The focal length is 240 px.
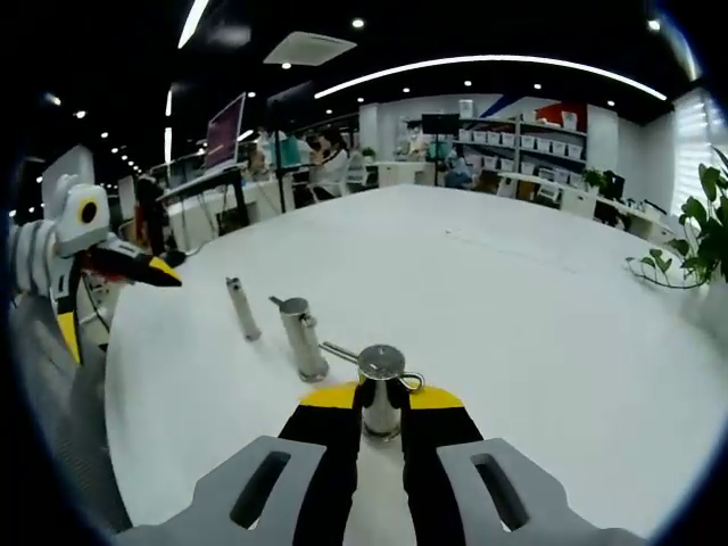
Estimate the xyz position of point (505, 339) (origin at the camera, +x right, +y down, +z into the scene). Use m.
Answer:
(0.118, 0.056, 0.192)

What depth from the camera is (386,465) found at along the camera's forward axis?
0.355 feet

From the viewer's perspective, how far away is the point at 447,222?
51.3 centimetres

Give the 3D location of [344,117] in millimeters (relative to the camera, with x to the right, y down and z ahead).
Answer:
(-784, -3968, 4984)

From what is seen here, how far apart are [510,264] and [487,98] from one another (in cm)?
559.6

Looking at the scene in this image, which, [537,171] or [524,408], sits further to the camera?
[537,171]

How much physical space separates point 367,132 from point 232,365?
6.01 meters

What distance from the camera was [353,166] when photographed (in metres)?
3.50

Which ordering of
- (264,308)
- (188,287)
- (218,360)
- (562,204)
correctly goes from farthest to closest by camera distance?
(562,204), (188,287), (264,308), (218,360)

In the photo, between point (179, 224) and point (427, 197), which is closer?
point (427, 197)

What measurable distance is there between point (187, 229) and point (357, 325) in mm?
1976

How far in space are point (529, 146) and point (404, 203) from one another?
4.63 metres

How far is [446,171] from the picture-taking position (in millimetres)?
3861

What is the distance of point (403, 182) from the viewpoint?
10.976ft

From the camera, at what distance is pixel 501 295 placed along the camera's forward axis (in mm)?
254

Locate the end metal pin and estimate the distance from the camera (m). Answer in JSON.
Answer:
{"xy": [380, 366], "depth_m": 0.094}

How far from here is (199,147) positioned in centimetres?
370.0

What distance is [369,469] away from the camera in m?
0.11
